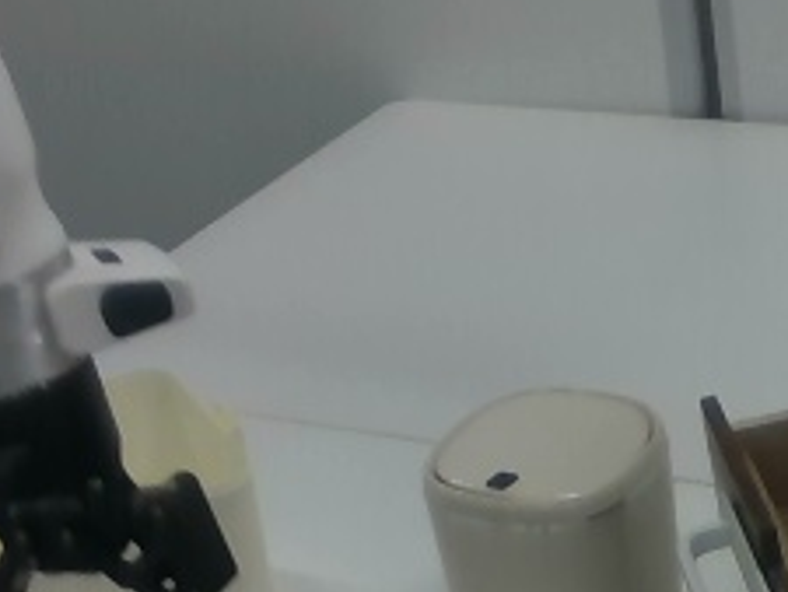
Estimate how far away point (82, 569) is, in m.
1.004
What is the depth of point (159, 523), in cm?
97.2
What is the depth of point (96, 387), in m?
0.969
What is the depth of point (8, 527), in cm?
100.3
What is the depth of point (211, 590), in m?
0.990
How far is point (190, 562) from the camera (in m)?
0.980
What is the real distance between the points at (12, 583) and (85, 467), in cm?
8.7
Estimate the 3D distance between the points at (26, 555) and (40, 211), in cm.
17.0
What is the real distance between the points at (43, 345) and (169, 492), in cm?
8.9
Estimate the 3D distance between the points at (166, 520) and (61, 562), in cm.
7.0
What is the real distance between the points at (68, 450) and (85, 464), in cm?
1.2
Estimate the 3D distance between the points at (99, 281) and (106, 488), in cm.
9.8
